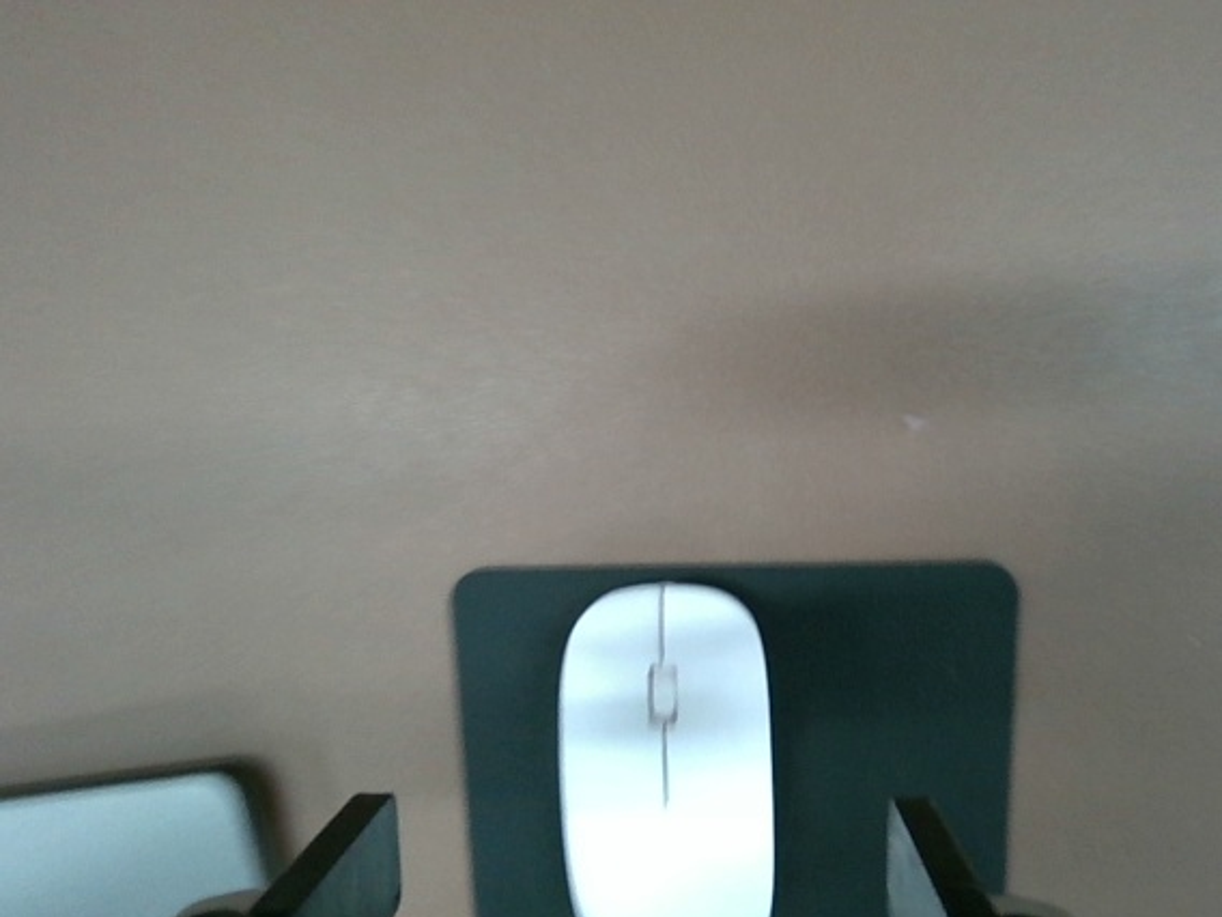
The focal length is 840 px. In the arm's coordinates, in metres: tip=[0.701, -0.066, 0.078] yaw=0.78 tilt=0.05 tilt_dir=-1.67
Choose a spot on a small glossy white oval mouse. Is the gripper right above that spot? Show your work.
Small glossy white oval mouse: at (663, 797)
Where the gripper would land: (667, 724)
Error right in the picture ≈ -0.001 m
Error up in the picture ≈ -0.021 m
Picture right, in the arm's axes = (cos(yaw), sin(yaw)) = (cos(0.78), sin(0.78)) = (0.711, 0.703)
Picture up, in the arm's axes = (-sin(yaw), cos(yaw)) = (-0.703, 0.711)
Move = error right × picture right + error up × picture up = -0.001 × (0.711, 0.703) + (-0.021) × (-0.703, 0.711) = (0.014, -0.016) m
New position = tip + move = (0.701, -0.066) + (0.014, -0.016) = (0.715, -0.082) m
Distance to move = √(0.014² + (-0.016)²) = 0.021 m
Lined up (within 0.02 m)? 0.021 ≥ 0.02, so no
